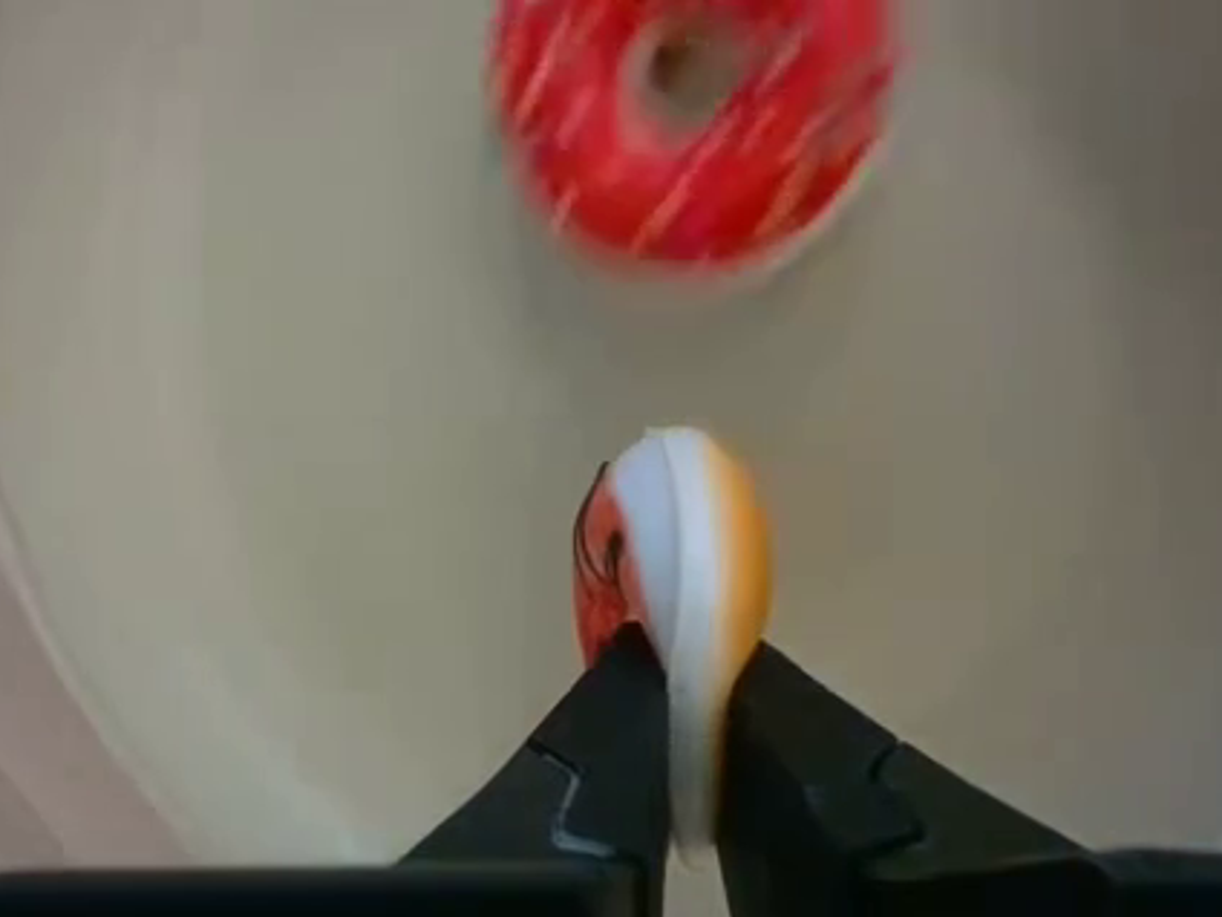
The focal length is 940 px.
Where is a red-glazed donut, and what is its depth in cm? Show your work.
Pixel: (684, 200)
Endpoints: (508, 136), (880, 136)
Size in the image = 880 - 508 = 372 px
Real size ≈ 4.2 cm
Distance = focal length * real size / size in the image = 940 * 4.2 / 372 = 10.6 cm
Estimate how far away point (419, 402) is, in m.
0.144
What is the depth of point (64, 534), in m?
0.184
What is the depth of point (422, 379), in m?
0.143
